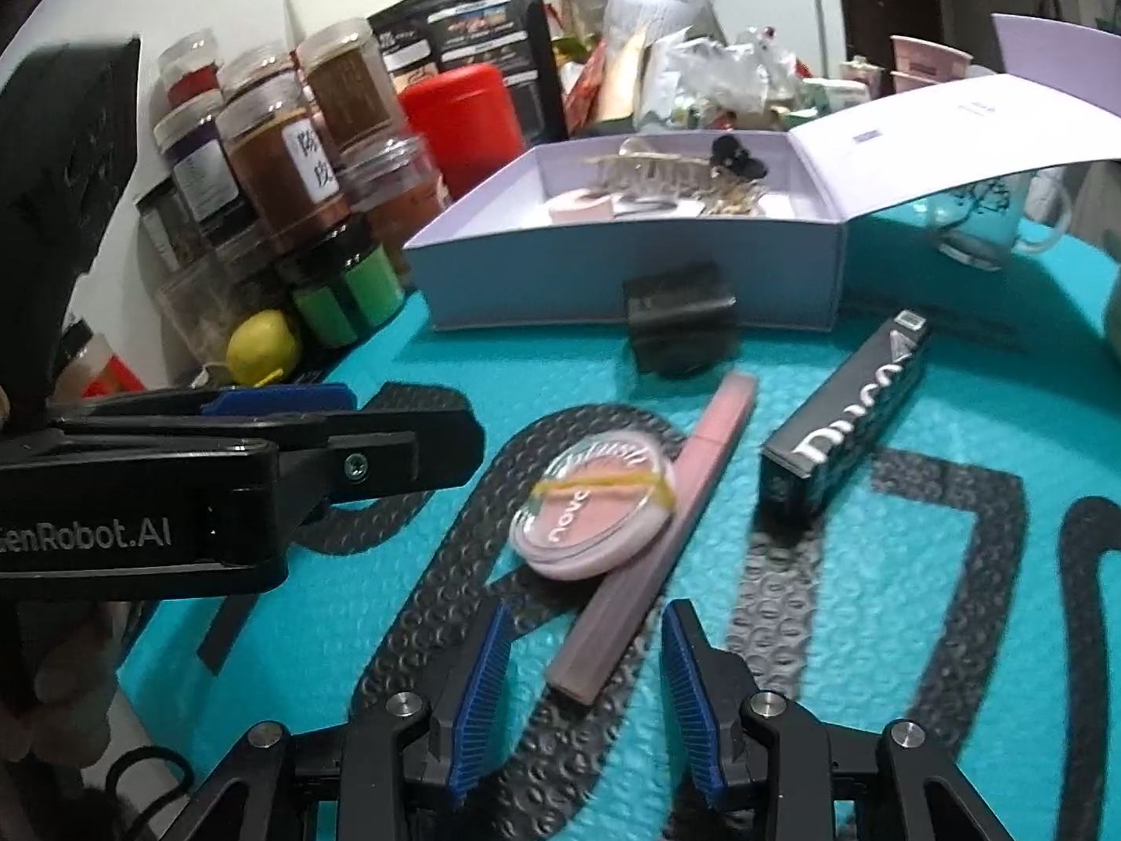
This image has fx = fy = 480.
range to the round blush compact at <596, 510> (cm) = 14.0
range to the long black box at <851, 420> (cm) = 13.4
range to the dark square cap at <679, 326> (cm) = 17.8
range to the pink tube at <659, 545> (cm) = 13.7
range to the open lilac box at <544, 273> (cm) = 22.5
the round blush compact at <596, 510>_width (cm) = 5.2
